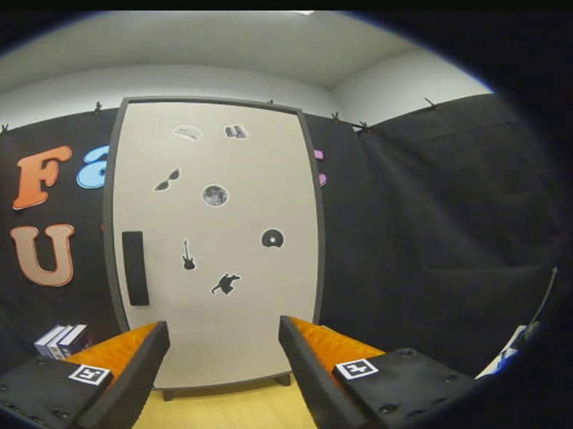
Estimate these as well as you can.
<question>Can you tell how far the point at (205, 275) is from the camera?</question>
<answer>349 millimeters.</answer>
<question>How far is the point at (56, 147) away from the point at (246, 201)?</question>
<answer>958 millimeters.</answer>
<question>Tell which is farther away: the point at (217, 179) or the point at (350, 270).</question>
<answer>The point at (350, 270).</answer>
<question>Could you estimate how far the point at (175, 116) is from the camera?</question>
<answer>363 millimeters.</answer>
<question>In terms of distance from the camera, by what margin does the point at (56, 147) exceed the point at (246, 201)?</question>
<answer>226 millimeters.</answer>
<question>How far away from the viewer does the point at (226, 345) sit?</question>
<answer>363 millimeters.</answer>
